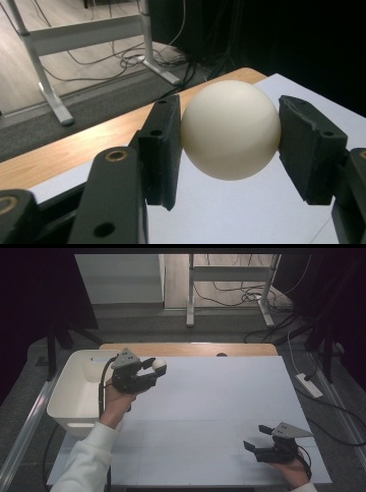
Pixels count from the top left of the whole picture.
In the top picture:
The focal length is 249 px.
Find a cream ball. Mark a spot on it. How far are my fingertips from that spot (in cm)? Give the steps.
Where the fingertips would meet: at (224, 126), depth ≈ 10.8 cm
Cream ball: at (230, 129), depth ≈ 9.7 cm
Forward = object depth − fingertip depth = 9.7 − 10.8 = -1.1 cm
Right of the fingertips ≈ 0.2 cm
Down from the fingertips ≈ 0.2 cm
Total distance = √(forward² + right² + down²) = √((-1.1)² + 0.2² + 0.2²) = 1.1 cm
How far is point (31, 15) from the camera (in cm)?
269.2
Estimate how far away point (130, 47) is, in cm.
237.1
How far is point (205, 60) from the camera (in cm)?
201.7
